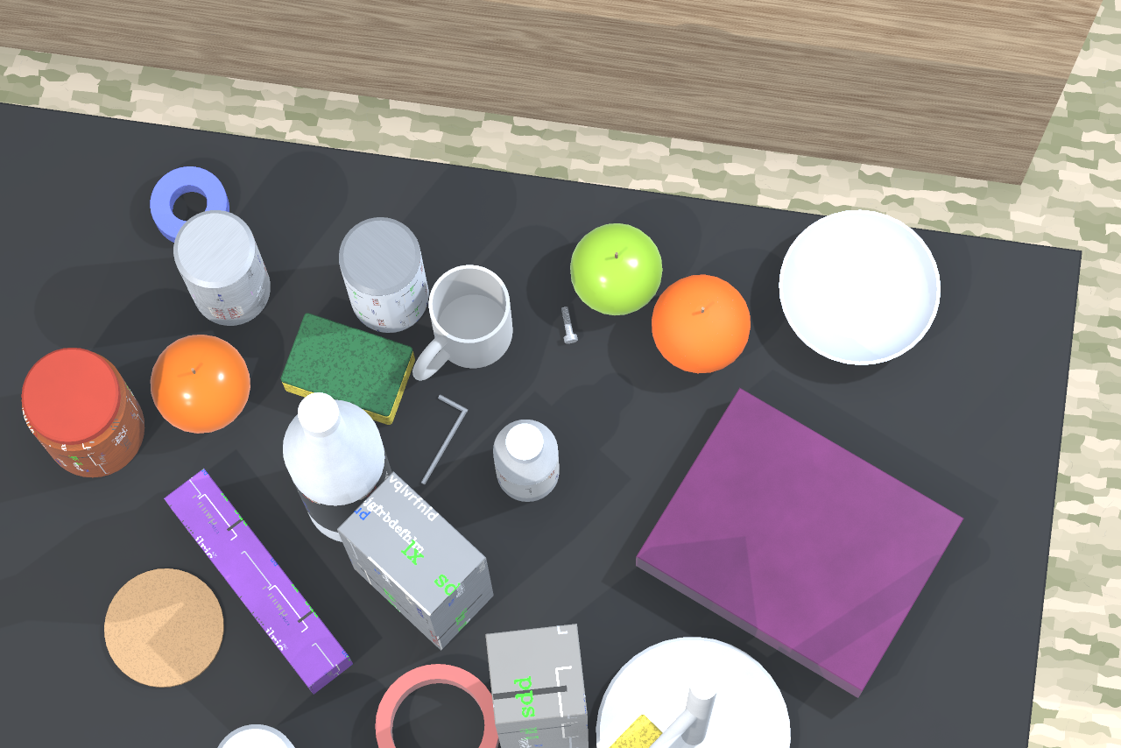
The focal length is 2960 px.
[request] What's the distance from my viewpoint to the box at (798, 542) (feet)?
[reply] 8
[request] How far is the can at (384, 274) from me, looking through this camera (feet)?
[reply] 8
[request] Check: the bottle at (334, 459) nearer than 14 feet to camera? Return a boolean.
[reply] True
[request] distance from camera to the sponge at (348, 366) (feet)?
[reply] 8
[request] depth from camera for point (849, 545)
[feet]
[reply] 8
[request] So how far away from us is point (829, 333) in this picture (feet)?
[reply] 8
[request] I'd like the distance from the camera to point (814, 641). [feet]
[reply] 8
